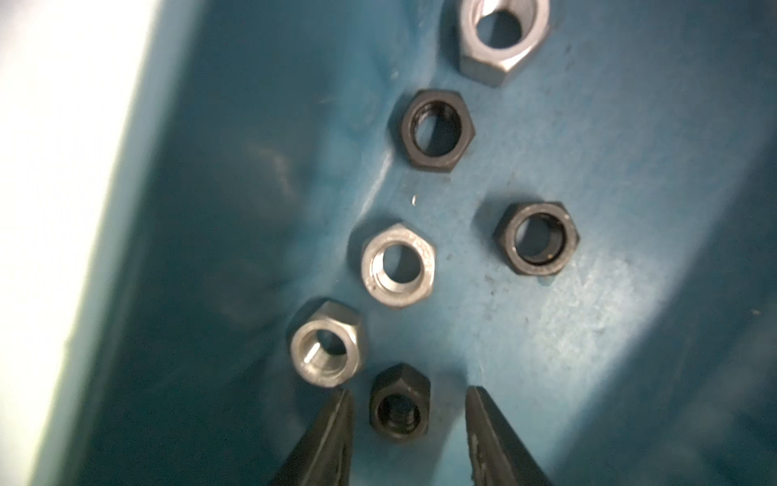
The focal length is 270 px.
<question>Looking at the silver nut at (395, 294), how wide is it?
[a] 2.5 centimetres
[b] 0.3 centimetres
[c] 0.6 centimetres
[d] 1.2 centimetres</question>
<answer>a</answer>
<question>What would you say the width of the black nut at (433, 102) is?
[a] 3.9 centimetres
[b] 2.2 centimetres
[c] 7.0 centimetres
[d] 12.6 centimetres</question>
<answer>b</answer>
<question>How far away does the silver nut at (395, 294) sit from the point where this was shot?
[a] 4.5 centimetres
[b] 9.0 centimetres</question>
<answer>b</answer>
